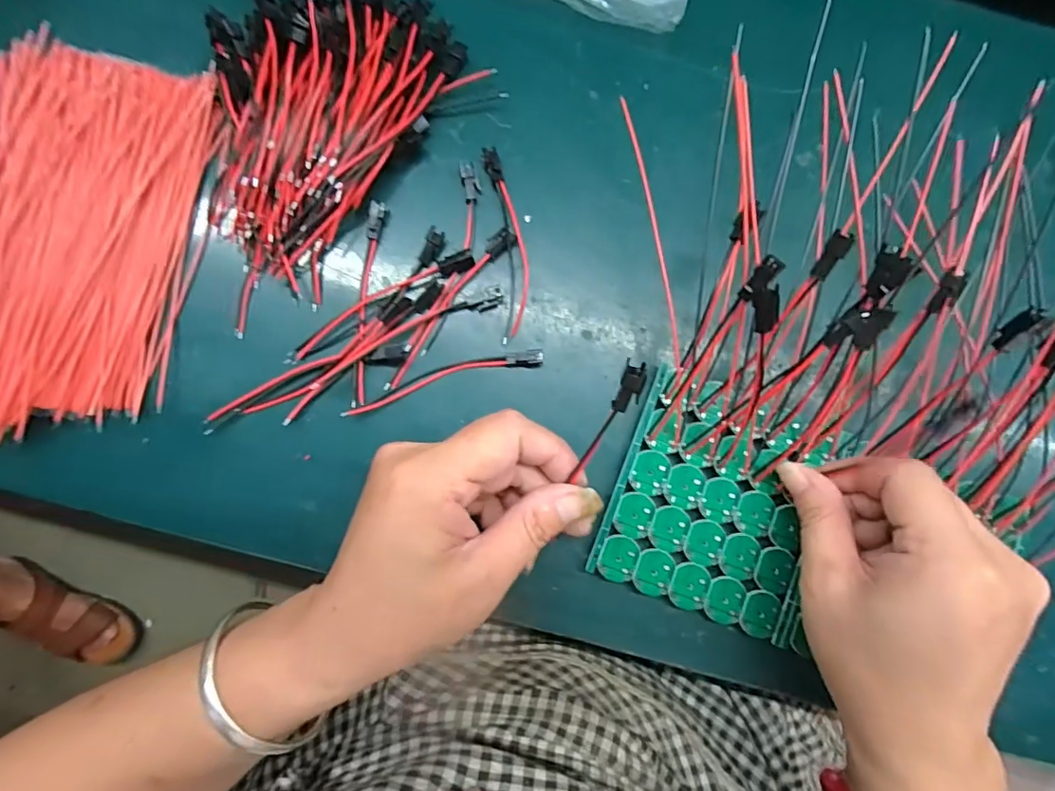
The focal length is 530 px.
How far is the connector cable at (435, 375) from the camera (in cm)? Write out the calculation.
Opposite edges: (342, 413), (543, 358)
True size ≈ 10.5 cm
Size in pixels = √((543 - 342)² + (413 - 358)²) = 208 px
Distance = focal length × true size / size in pixels = 530 × 10.5 / 208 = 26.8 cm
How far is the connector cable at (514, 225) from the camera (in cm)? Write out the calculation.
Opposite edges: (490, 147), (518, 331)
True size ≈ 9.6 cm
Size in pixels = √((518 - 490)² + (331 - 147)²) = 186 px
Distance = focal length × true size / size in pixels = 530 × 9.6 / 186 = 27.4 cm
